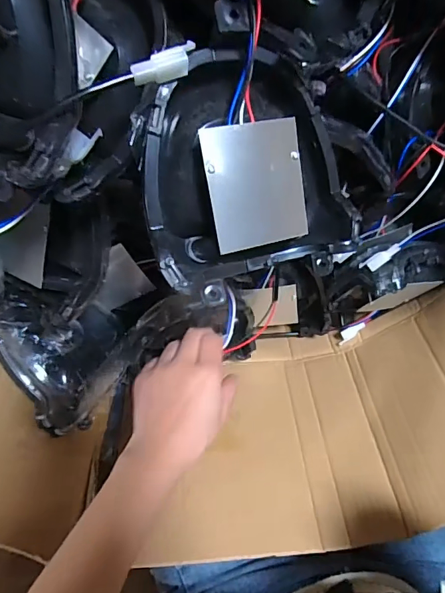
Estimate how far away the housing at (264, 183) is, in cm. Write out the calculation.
Endpoints: (237, 50), (237, 276)
Actual size ≈ 14.8 cm
Size in pixels = 276 − 50 = 226 px
Focal length ≈ 440 px
Distance = focal length × actual size ÷ size in pixels = 440 × 14.8 ÷ 226 = 28.8 cm
